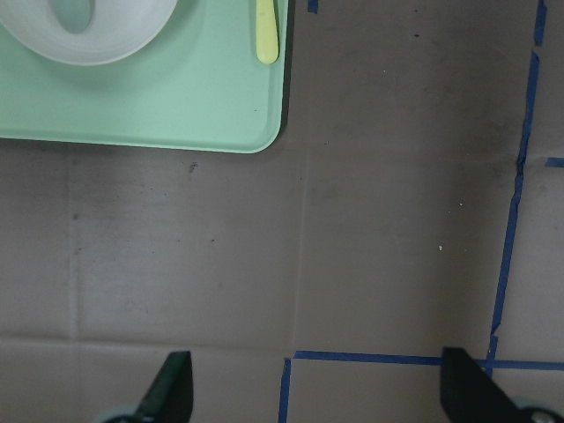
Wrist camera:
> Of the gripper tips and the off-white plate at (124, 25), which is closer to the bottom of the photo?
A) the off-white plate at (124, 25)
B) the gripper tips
B)
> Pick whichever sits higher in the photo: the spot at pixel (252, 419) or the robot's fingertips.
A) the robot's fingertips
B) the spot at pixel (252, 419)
A)
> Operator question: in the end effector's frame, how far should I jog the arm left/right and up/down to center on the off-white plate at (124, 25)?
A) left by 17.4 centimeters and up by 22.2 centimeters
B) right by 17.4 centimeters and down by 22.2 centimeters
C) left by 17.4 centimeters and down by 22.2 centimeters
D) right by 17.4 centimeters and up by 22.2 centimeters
A)
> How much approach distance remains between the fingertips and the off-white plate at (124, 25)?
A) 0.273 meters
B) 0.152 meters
A)
